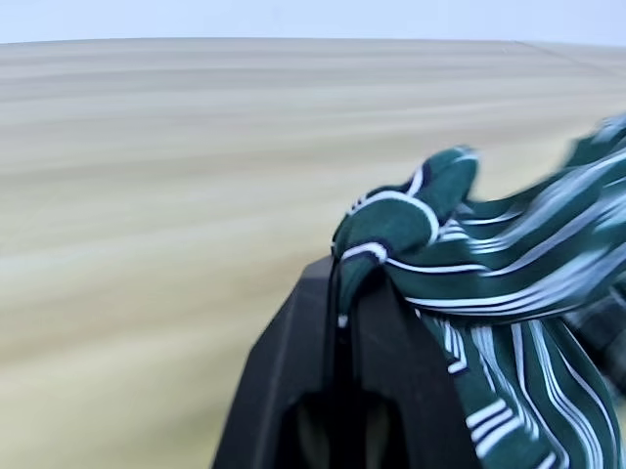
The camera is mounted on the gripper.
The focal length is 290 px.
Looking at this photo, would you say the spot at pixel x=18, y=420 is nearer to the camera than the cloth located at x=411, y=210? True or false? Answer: False.
